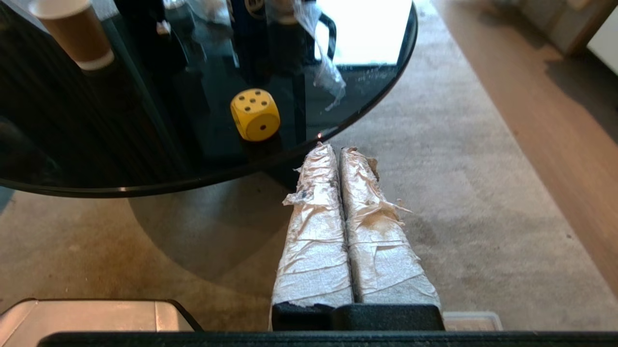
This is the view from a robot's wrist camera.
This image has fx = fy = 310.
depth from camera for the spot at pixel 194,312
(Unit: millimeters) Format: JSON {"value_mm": 706}
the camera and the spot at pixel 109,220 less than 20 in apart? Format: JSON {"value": false}
